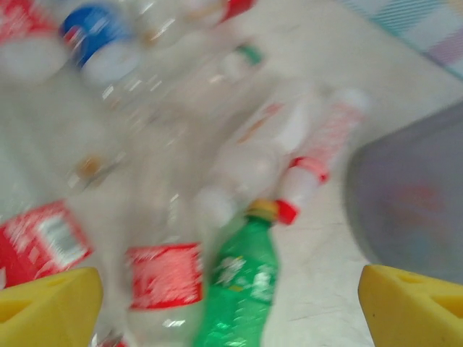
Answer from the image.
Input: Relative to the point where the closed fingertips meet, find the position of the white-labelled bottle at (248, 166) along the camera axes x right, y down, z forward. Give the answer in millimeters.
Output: (19, -43, 173)
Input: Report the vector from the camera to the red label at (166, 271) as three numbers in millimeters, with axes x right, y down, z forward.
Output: (-45, 72, 211)
